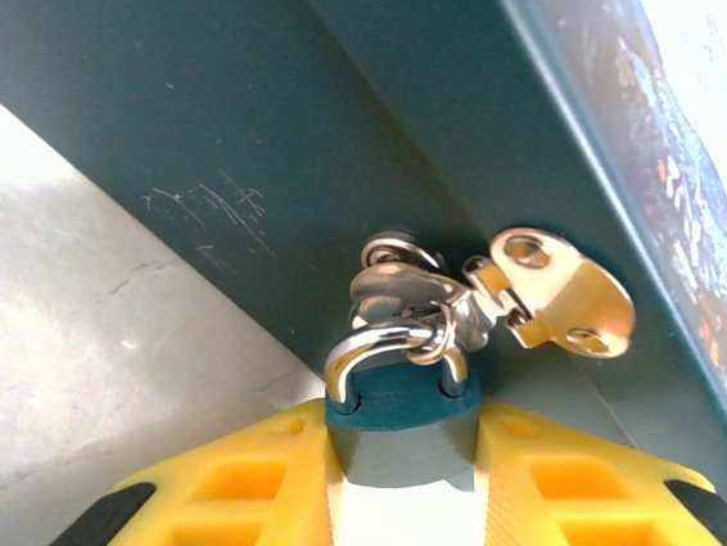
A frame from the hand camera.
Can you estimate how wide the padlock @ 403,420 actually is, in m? About 0.024 m.
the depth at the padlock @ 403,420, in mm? About 75 mm.
